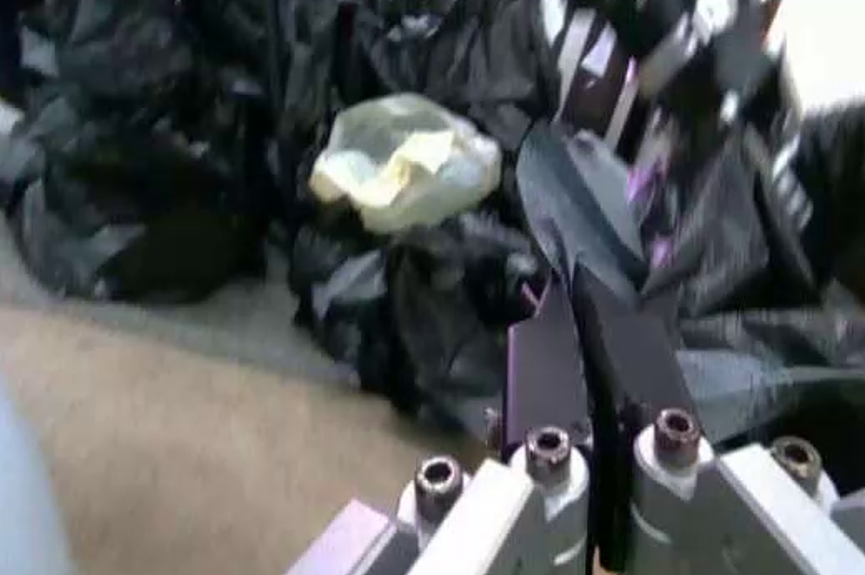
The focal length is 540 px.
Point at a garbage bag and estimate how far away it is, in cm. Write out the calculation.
Pixel: (408, 162)
Opposite edges: (333, 131), (474, 205)
Apparent size = √((474 - 333)² + (205 - 131)²) = 159 px
Actual size ≈ 22.9 cm
Depth = focal length · actual size / apparent size = 540 · 22.9 / 159 = 77.8 cm
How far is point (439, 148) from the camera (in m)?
0.805
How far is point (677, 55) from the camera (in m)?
0.276
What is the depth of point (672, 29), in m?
0.275
